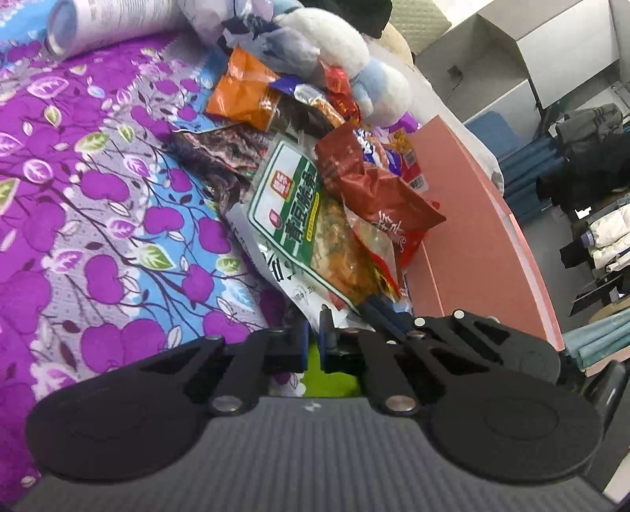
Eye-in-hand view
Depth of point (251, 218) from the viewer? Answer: 16.8 cm.
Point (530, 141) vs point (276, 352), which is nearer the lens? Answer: Point (276, 352).
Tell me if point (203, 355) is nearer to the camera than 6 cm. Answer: No.
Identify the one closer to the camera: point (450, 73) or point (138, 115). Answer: Point (138, 115).
